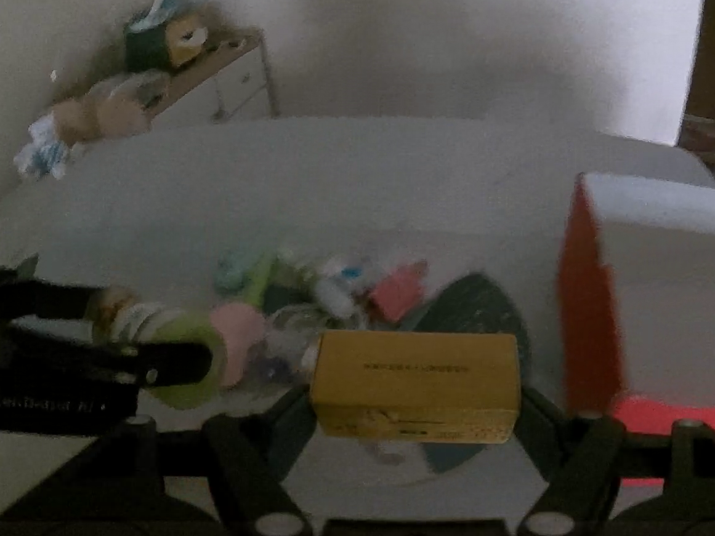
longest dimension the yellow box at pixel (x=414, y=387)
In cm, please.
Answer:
6.4
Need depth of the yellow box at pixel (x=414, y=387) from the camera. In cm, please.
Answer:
13.7
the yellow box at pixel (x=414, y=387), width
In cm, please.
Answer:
3.5
